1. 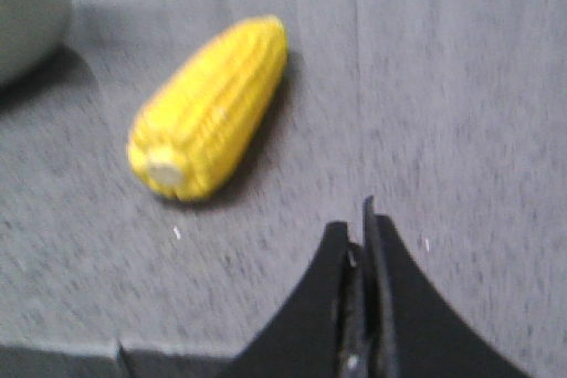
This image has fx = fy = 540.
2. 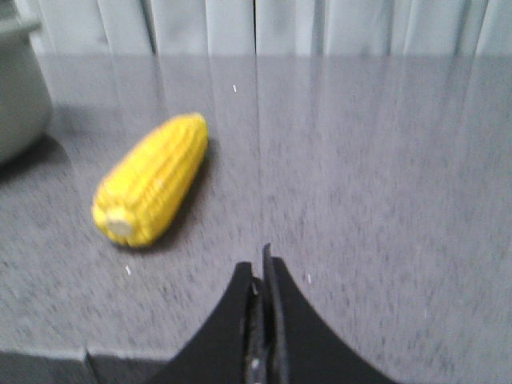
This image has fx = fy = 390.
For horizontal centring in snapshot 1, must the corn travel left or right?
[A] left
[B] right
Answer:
B
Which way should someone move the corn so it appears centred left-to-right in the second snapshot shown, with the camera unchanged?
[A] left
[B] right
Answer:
B
